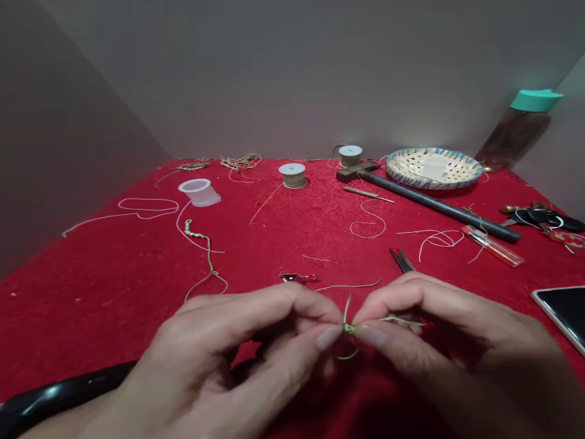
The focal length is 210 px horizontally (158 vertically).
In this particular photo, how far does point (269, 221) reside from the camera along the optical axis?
35.9 cm

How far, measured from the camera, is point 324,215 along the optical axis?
13.72 inches

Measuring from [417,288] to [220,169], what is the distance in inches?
20.45

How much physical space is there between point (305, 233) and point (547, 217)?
0.38 m

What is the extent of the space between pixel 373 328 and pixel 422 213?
29.1cm

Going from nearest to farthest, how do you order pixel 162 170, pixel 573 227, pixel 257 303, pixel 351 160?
pixel 257 303
pixel 573 227
pixel 351 160
pixel 162 170

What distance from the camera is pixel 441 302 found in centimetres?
8.9

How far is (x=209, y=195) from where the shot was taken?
1.370 ft

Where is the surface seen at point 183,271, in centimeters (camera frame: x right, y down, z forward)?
(-13.6, 8.8, 31.6)

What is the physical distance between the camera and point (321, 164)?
0.48 meters

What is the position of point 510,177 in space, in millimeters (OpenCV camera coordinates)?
(440, -115, 349)

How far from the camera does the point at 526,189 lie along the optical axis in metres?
0.32

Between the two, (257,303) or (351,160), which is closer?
(257,303)

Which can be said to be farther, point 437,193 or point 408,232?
point 437,193

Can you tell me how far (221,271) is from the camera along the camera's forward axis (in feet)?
0.98

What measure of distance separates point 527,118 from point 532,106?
2.16 inches

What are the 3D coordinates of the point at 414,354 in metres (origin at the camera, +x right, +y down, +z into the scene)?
(0.052, 0.077, 0.084)

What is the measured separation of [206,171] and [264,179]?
5.82 inches

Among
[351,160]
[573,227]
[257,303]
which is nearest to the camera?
[257,303]

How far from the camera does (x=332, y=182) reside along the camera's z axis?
41.9 cm

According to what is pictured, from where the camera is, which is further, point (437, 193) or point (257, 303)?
point (437, 193)

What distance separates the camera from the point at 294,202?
15.19 inches

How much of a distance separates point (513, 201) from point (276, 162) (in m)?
0.49
